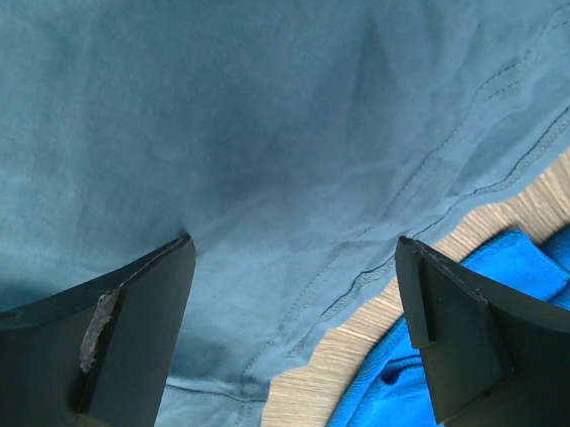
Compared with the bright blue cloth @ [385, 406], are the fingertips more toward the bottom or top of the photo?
Top.
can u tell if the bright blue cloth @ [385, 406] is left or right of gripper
Right.
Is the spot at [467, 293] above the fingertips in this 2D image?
No.
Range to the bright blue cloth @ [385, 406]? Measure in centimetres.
27.1cm.
